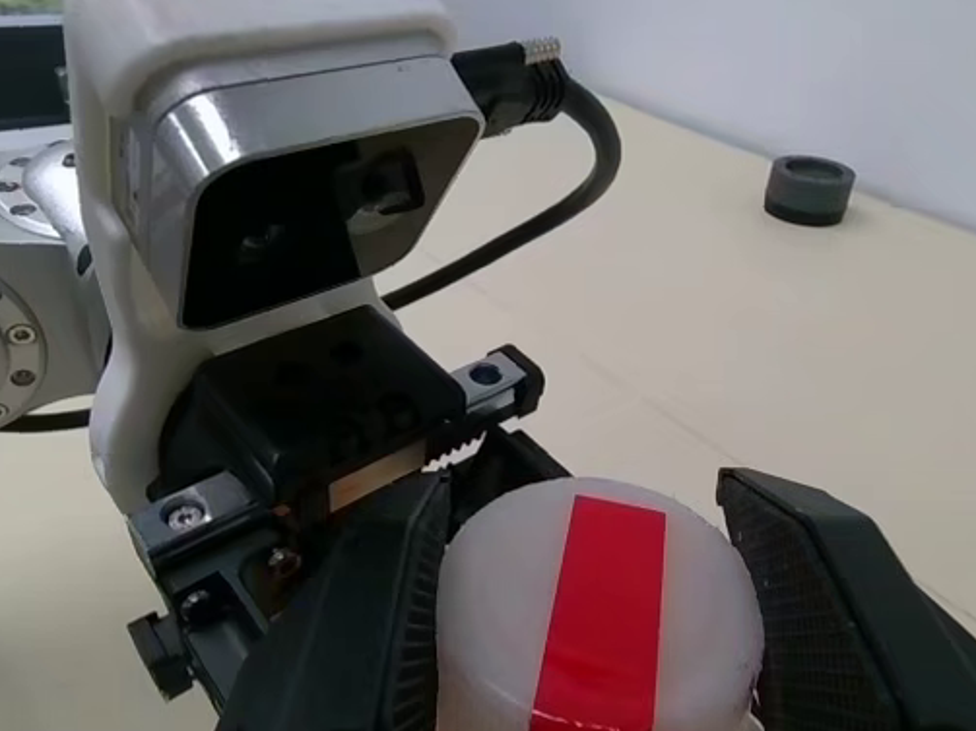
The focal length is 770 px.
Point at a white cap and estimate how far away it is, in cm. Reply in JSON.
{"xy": [596, 605], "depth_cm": 8.1}
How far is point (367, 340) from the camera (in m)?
0.144
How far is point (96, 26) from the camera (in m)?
0.084
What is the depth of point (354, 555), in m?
0.076
